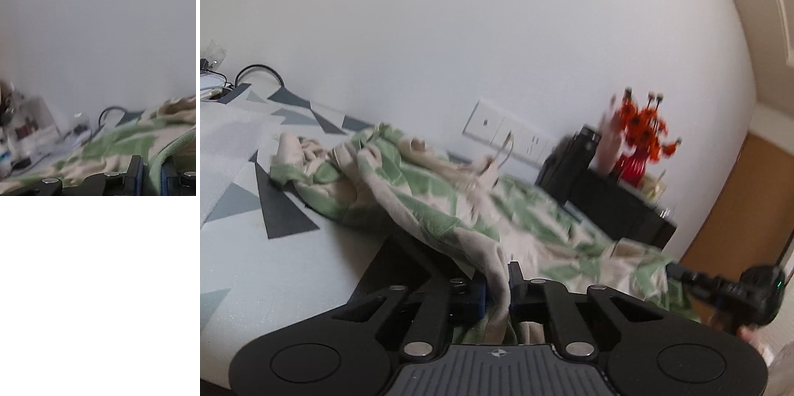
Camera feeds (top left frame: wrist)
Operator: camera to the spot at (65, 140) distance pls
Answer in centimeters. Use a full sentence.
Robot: The spot at (65, 140) appears at a camera distance of 111.2 cm.
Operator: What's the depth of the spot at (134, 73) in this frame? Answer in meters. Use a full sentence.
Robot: From the viewpoint of this photo, the spot at (134, 73) is 0.879 m away.
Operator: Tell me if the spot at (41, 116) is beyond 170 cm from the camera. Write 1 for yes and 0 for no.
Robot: 0
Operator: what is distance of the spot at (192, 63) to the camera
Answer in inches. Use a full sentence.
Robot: The spot at (192, 63) sits 29.0 in from the camera.
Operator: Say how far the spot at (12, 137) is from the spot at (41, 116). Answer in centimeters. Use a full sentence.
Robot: The straight-line distance between the spot at (12, 137) and the spot at (41, 116) is 16.9 cm.
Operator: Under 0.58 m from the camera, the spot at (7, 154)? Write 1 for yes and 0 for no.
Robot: 0
